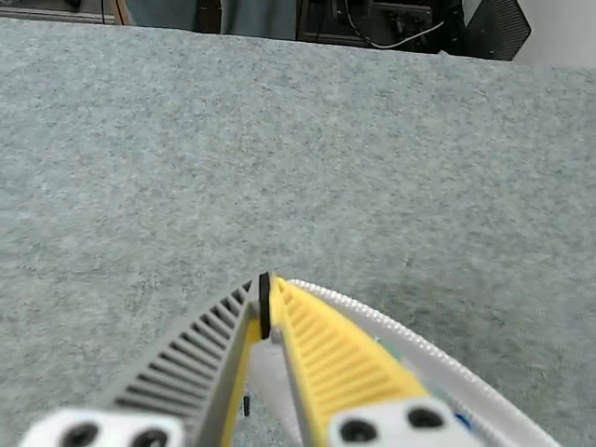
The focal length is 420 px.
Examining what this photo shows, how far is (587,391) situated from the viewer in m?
0.331

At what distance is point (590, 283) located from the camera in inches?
14.81

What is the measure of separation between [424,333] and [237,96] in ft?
0.935

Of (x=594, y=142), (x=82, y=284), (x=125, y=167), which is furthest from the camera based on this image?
(x=594, y=142)

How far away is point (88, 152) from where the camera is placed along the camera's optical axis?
382 mm

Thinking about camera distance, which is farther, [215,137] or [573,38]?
[573,38]

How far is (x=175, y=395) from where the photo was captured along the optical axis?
86 millimetres

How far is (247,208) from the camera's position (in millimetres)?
373

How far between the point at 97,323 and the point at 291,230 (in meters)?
0.168

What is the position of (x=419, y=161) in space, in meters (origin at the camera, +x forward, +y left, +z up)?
(0.418, -0.130, 0.056)

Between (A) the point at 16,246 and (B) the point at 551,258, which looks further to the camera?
(B) the point at 551,258

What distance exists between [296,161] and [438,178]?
139mm

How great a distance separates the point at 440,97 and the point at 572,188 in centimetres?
16.0

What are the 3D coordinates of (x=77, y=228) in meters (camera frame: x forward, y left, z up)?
(0.346, 0.171, -0.008)

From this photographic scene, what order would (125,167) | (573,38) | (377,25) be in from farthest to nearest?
1. (377,25)
2. (573,38)
3. (125,167)

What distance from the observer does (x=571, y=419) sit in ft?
1.049

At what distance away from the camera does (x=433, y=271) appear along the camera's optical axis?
36.4 centimetres

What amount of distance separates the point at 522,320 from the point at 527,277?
0.133 feet

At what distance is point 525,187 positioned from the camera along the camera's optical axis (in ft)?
1.371

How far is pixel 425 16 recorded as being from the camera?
63.43 inches

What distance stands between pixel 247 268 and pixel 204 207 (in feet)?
0.224

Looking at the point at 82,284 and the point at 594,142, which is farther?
the point at 594,142

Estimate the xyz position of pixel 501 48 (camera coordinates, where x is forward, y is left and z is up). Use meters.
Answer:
(1.264, -0.635, 0.505)
